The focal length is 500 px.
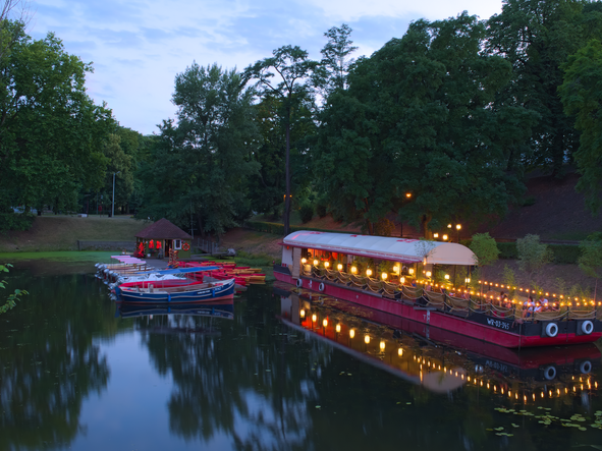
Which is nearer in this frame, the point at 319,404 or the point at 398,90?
the point at 319,404

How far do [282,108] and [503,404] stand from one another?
40769mm

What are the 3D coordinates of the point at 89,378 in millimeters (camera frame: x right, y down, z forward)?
(-7220, 5205, 16885)

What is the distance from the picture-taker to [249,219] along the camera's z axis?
73.0 meters

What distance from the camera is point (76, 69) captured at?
55.7 m

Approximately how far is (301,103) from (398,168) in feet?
57.2

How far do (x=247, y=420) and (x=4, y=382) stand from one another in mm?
8432

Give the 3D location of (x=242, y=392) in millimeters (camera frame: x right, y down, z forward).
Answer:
(-1840, 5292, 15725)

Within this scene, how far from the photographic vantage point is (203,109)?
58316 millimetres

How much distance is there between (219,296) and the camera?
30.8m

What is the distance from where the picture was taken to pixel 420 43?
36.7m

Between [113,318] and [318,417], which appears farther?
[113,318]

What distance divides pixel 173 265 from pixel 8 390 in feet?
77.3

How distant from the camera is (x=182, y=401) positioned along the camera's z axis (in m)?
15.0

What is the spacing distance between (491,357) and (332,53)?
3652 cm

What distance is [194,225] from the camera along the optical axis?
63773 millimetres

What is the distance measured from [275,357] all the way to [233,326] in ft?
18.7

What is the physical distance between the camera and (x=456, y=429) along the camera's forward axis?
1324 cm

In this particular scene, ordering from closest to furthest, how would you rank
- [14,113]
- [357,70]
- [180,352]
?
[180,352], [357,70], [14,113]

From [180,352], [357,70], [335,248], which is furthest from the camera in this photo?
[357,70]

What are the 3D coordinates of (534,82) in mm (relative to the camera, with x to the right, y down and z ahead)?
(19531, -11943, 41696)

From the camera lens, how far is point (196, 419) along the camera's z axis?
13813 millimetres

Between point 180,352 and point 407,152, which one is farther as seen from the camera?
point 407,152
